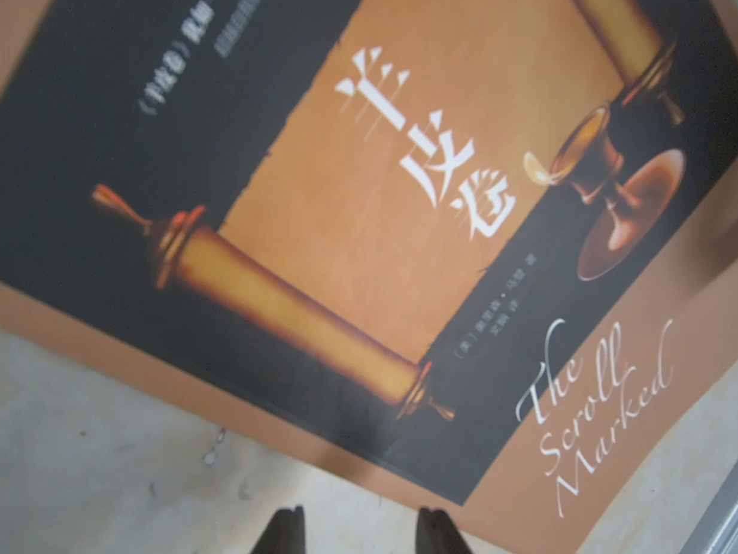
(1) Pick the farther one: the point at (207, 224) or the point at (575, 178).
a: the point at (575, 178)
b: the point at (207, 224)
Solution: a: the point at (575, 178)
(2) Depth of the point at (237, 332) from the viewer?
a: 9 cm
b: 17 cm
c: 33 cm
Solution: a: 9 cm
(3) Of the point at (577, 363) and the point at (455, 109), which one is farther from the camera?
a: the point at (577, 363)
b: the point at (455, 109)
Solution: a: the point at (577, 363)
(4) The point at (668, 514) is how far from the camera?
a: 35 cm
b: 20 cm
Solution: b: 20 cm
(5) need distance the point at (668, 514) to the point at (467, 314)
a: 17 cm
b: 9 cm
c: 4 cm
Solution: a: 17 cm
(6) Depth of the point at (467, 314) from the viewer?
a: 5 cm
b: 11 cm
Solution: b: 11 cm
